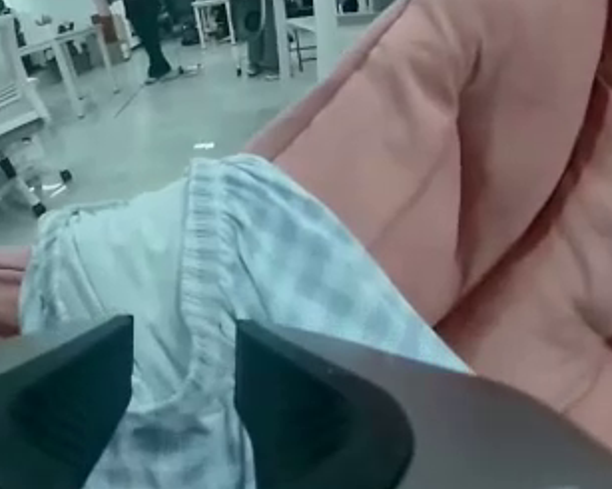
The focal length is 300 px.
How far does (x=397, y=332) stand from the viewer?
0.170 m

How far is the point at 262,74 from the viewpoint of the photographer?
2.359 m

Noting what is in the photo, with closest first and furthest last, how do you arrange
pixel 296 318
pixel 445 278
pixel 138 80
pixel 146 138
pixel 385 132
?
pixel 296 318 → pixel 385 132 → pixel 445 278 → pixel 146 138 → pixel 138 80

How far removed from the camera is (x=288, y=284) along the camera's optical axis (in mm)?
162

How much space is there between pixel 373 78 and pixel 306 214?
4.51 inches

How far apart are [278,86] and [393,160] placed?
2213mm

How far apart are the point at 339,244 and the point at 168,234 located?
95 millimetres

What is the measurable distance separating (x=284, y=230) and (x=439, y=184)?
11.2 centimetres

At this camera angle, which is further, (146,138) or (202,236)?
(146,138)

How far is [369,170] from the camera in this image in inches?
7.77

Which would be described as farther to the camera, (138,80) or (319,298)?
(138,80)

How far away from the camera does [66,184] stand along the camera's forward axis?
1183mm

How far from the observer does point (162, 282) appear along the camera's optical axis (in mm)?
144

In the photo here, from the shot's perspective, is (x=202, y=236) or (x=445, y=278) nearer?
(x=202, y=236)

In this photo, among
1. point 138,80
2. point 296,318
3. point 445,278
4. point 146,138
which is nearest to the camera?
point 296,318

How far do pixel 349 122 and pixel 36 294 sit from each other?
0.728 feet

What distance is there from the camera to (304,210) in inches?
7.06

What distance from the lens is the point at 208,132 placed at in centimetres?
155.7

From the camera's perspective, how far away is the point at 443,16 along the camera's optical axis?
190 millimetres

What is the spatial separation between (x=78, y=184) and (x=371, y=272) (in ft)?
5.076

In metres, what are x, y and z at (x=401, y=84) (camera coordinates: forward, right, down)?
(0.200, 0.072, -0.104)

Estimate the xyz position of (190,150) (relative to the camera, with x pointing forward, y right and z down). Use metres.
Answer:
(1.408, -0.570, -0.472)

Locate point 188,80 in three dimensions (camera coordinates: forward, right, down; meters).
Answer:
(2.427, -1.037, -1.546)
